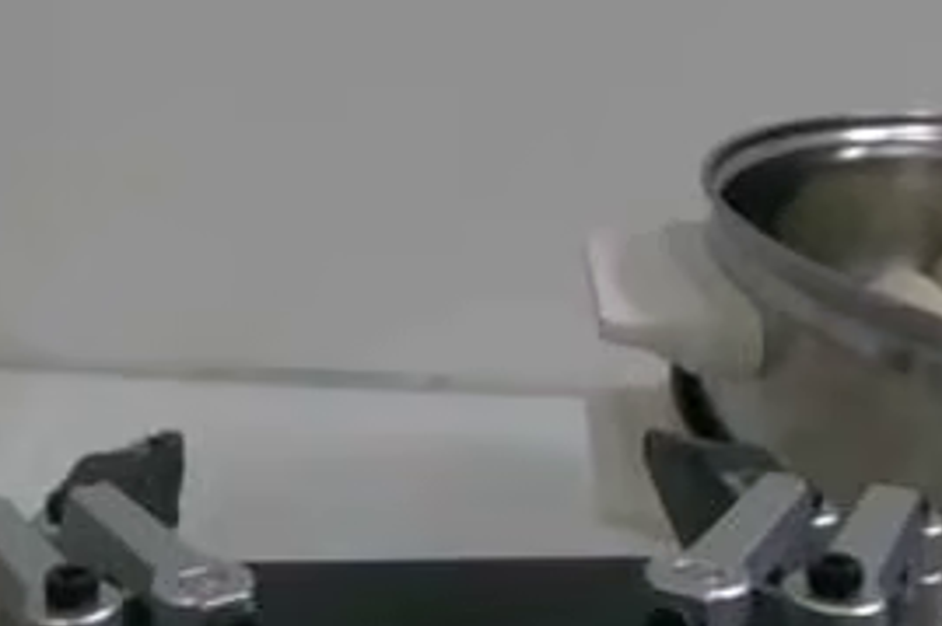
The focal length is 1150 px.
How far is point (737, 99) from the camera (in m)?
0.65
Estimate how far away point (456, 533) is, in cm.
56.5
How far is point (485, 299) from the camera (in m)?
0.70
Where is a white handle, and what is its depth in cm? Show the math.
Pixel: (677, 313)
Opposite edges: (597, 313), (743, 296)
Apparent size = sqrt((743 - 597)**2 + (313 - 296)**2) = 147 px
Actual size ~ 4.1 cm
Distance = focal length * actual size / apparent size = 1150 * 4.1 / 147 = 32.1 cm
